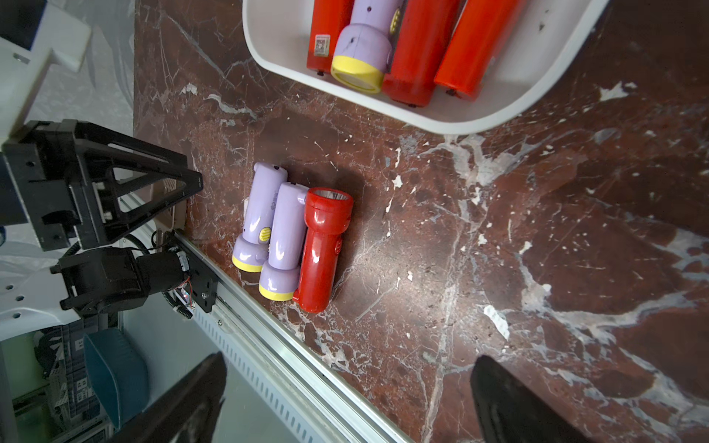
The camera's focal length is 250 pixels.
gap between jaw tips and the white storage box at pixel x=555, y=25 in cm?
22.3 cm.
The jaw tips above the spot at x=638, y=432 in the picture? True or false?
True.
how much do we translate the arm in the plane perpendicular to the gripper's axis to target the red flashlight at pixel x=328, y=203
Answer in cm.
1.7 cm to the left, 0.2 cm up.
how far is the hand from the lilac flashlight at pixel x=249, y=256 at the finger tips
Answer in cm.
23.0 cm.
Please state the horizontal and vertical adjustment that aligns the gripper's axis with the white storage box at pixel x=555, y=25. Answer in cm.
13.2 cm to the right, 12.2 cm up.
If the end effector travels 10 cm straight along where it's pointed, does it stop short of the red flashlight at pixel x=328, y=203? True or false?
True.
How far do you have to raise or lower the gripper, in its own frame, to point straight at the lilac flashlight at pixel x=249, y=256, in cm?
7.7 cm down.
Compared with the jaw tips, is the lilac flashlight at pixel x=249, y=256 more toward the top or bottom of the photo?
Top.
